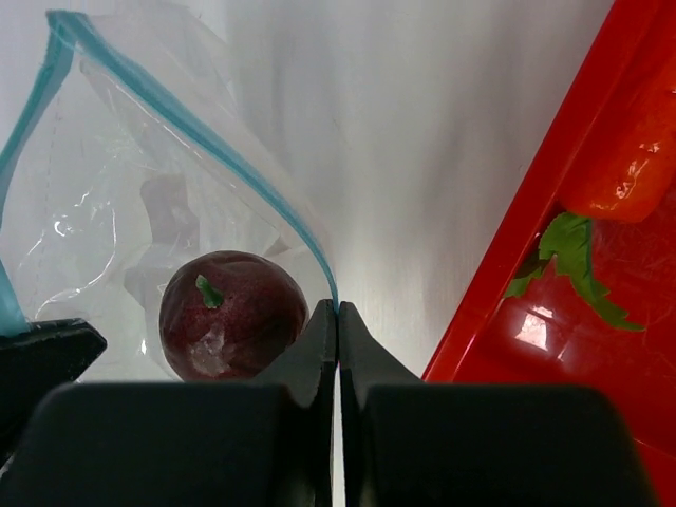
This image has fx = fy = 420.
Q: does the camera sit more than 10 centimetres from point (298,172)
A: Yes
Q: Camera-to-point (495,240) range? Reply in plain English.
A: I'd say 16.6 centimetres.
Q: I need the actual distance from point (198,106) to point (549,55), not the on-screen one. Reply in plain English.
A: Around 22.4 centimetres.
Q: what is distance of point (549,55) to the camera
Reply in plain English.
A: Close to 20.9 centimetres.
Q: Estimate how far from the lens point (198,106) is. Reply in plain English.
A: 29.1 centimetres, roughly.
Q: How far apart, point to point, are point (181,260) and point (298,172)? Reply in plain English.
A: Just about 12.6 centimetres.
